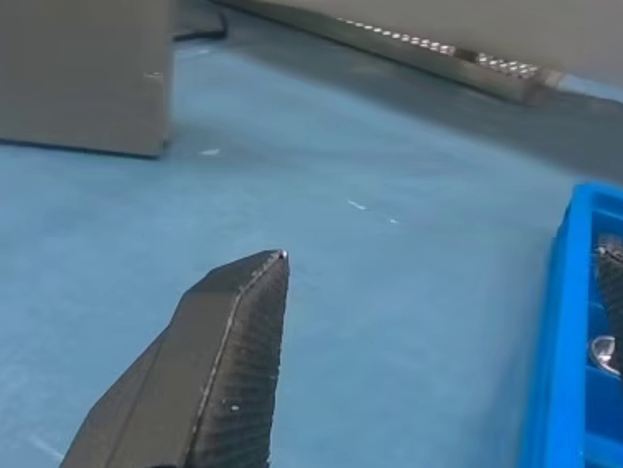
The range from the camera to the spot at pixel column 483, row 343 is 0.330 meters.
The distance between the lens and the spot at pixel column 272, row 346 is 0.092 meters.
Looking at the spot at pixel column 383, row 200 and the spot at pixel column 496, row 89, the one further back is the spot at pixel column 496, row 89.
